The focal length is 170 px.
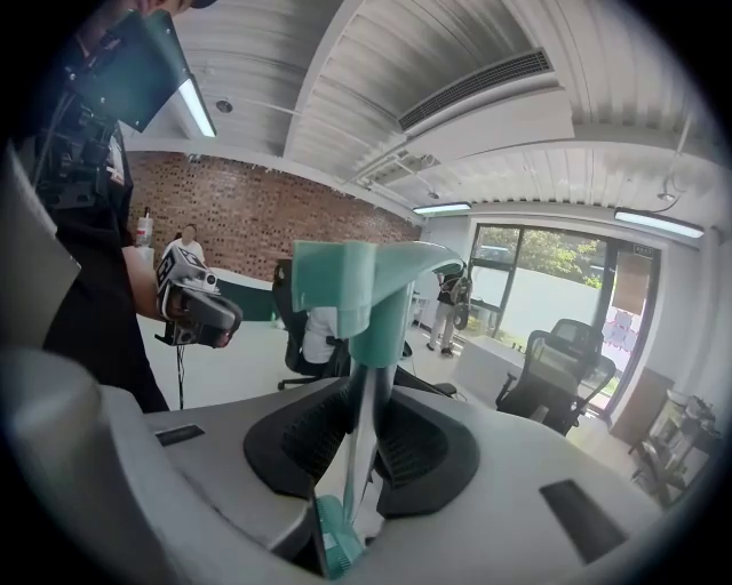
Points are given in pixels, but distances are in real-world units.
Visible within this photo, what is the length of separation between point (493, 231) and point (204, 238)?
6.443 meters

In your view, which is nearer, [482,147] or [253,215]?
[482,147]

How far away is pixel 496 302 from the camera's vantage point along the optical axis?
3425mm

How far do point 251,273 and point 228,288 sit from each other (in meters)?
0.858

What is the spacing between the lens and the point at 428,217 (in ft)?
16.724

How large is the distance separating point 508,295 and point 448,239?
2161 mm

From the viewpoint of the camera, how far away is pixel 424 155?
7.062 ft

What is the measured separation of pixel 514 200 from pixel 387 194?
3.027 metres

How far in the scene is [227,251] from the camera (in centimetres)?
289.6

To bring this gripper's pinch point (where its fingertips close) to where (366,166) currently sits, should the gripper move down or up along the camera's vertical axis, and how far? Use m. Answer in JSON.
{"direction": "up", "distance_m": 2.514}

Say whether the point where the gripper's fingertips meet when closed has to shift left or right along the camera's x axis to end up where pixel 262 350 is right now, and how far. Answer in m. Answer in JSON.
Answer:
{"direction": "left", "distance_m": 1.400}

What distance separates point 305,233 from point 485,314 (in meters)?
4.550

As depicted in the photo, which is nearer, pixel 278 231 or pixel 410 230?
pixel 278 231

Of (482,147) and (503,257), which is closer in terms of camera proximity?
(482,147)

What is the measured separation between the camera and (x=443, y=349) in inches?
126.14

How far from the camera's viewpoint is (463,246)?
4100 mm

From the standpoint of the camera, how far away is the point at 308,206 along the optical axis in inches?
136.50

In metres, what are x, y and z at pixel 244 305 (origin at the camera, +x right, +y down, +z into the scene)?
(-2.102, 0.286, 2.710)

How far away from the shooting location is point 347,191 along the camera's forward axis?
3797mm

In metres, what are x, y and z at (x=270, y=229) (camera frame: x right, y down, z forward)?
(-1.907, -1.243, 3.218)

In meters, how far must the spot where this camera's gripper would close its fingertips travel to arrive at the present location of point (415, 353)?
3.335

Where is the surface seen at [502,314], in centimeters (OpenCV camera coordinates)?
(314.9, 57.4, 329.3)

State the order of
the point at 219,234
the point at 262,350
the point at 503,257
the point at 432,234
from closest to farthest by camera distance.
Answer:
the point at 262,350
the point at 219,234
the point at 503,257
the point at 432,234

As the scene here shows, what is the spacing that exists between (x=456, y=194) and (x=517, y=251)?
6.332ft

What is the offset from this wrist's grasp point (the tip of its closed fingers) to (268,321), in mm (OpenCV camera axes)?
(-1812, 564, 2947)

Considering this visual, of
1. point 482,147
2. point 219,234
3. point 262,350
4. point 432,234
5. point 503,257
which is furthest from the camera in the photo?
point 432,234

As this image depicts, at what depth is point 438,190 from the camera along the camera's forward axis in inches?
141.91
